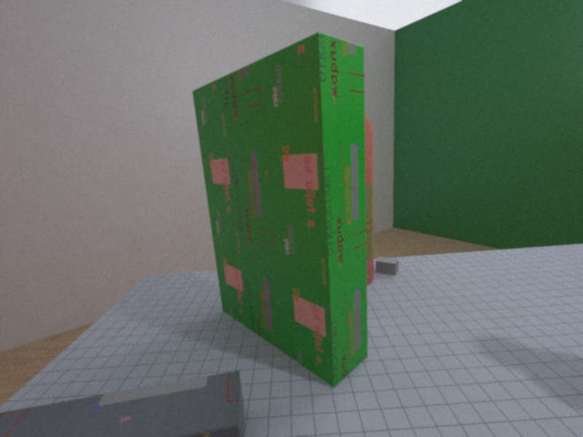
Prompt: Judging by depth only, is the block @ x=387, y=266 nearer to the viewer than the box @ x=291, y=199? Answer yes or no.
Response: No.

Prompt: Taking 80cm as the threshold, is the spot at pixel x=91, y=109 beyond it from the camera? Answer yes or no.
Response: Yes.

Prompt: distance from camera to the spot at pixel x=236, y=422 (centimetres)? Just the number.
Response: 18.9

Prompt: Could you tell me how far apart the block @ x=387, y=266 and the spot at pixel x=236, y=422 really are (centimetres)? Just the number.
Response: 34.6

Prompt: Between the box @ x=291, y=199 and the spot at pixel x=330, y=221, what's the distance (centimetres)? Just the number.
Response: 4.1

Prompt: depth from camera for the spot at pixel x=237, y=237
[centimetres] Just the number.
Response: 32.7

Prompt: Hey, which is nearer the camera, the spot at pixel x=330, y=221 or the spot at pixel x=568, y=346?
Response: spot at pixel x=330, y=221

